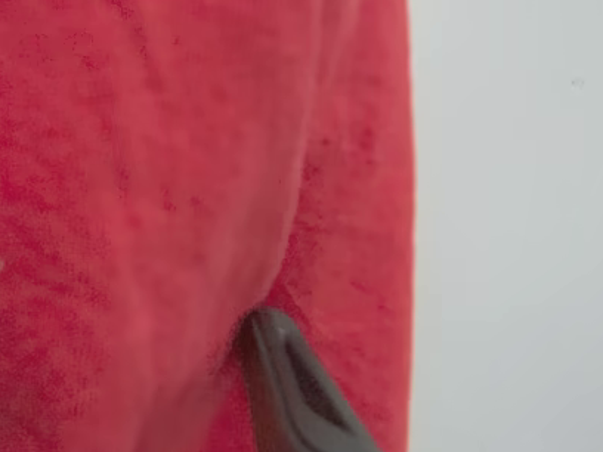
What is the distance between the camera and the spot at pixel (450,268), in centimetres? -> 61.4 cm
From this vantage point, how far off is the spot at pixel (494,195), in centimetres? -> 58.8 cm
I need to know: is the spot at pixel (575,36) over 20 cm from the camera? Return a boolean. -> True
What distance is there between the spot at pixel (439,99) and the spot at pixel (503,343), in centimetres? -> 19.2 cm
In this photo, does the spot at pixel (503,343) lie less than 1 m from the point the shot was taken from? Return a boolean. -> True
